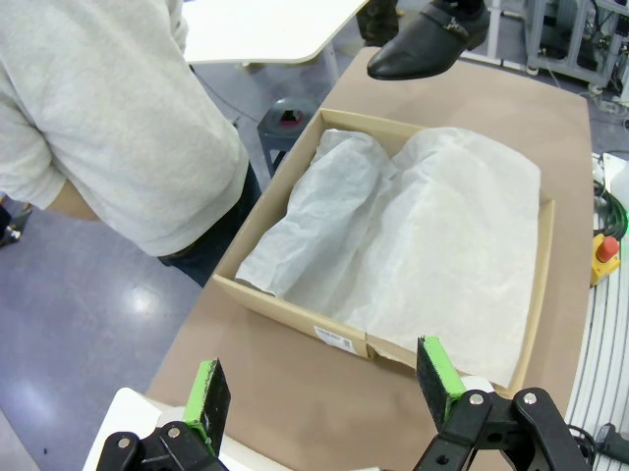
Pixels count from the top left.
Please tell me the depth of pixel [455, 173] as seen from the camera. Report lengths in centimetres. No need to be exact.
47 cm
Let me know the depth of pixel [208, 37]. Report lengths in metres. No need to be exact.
1.08 m
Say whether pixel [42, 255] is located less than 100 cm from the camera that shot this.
no
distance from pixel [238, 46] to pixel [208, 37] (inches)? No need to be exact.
8 in
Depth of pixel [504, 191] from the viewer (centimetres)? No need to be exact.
48 cm
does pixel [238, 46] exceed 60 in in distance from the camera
no
